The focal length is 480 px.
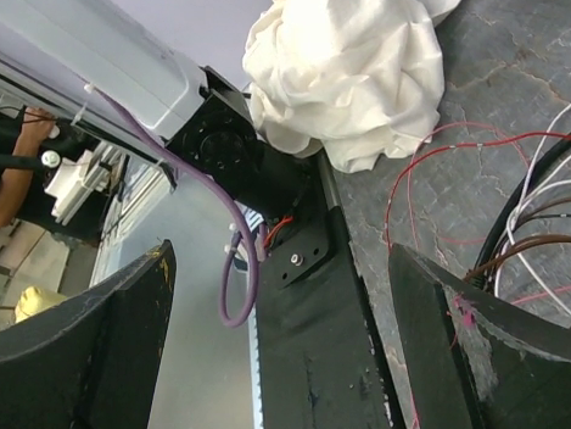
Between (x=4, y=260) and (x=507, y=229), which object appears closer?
(x=507, y=229)

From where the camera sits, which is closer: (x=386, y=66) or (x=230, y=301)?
(x=386, y=66)

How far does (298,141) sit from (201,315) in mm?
224

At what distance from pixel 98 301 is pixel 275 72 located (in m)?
0.363

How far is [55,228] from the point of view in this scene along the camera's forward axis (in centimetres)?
145.7

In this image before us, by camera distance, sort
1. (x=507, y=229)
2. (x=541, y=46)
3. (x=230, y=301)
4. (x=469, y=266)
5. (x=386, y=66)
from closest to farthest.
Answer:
1. (x=507, y=229)
2. (x=469, y=266)
3. (x=541, y=46)
4. (x=386, y=66)
5. (x=230, y=301)

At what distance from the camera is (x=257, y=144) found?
417 millimetres

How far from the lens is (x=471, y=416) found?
3.43 inches

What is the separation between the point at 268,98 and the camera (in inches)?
17.52

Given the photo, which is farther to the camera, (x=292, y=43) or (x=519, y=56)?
(x=292, y=43)

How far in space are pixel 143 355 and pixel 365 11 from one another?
0.340 metres

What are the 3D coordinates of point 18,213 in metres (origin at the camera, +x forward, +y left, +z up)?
(1.399, 0.786, 0.002)

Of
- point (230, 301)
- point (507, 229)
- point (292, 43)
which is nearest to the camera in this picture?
point (507, 229)

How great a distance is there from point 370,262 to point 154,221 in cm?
50.8

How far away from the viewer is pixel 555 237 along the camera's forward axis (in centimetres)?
25.4

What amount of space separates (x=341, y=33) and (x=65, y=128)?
3.958ft

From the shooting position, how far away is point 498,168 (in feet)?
1.020

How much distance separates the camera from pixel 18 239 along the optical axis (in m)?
6.072

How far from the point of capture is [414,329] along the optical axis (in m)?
0.123

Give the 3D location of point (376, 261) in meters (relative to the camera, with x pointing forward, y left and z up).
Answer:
(0.362, -0.069, -0.035)

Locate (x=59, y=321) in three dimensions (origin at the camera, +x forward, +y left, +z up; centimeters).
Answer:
(8.9, 4.2, -2.0)

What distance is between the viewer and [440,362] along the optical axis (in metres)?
0.104
